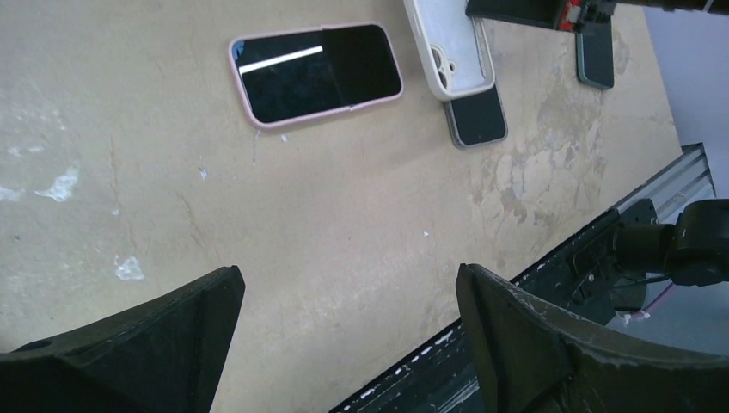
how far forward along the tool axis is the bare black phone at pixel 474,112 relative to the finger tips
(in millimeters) 262 mm.
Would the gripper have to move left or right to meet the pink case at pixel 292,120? Left.
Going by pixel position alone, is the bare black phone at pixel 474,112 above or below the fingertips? Above.
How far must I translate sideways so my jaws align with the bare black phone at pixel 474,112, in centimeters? 12.0 cm to the right.
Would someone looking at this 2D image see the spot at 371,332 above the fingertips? No.
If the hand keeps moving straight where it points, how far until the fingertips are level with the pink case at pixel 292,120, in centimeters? 17.8 cm.
